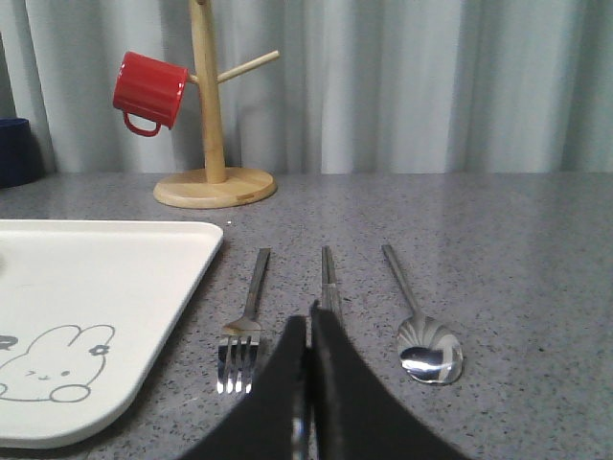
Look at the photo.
Would moving the gripper rightward in the image take it from the slim utensil handle @ (388, 249) toward the fork @ (239, 342)?
No
Should a gripper that must stay clear of the slim utensil handle @ (388, 249) avoid moving right from the fork @ (239, 342), as seen by the camera?
Yes
Pulling the silver spoon @ (428, 347) toward the side edge of the photo it's farthest from: right or left?
Left
If you stood in front of the camera looking at it, would the tray @ (97, 291) be on your left?
No
If pixel size alone were used to judge real size, would that method underestimate or overestimate the silver spoon @ (428, 347) relative to the slim utensil handle @ (388, 249)?
Overestimate
